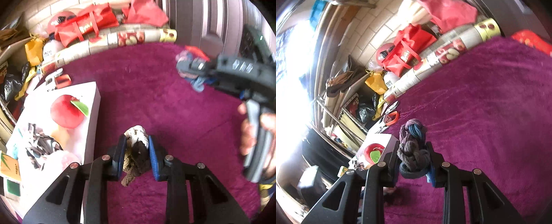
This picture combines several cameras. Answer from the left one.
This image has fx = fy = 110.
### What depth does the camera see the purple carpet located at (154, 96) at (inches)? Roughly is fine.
9 inches

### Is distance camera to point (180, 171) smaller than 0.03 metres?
no

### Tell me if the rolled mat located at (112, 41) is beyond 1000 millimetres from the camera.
no

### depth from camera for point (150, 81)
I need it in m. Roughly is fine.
0.26 metres

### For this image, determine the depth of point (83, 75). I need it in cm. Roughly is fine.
32 centimetres

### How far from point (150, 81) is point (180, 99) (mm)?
92 millimetres

